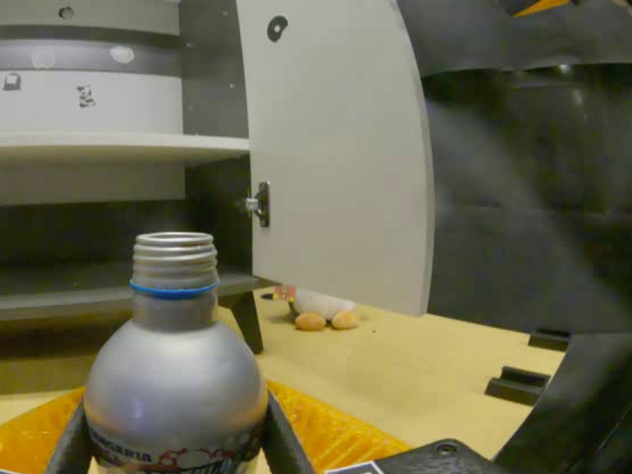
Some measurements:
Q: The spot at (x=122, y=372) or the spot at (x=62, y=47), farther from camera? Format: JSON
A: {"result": "spot at (x=62, y=47)"}
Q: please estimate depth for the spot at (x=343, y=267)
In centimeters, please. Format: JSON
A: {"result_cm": 36.1}
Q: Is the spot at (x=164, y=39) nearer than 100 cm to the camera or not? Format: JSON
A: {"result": true}
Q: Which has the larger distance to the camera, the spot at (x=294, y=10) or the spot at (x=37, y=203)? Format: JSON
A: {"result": "spot at (x=37, y=203)"}
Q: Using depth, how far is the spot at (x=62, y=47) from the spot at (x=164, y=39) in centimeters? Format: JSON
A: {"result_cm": 21.6}
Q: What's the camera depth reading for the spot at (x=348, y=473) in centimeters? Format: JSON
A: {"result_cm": 7.9}
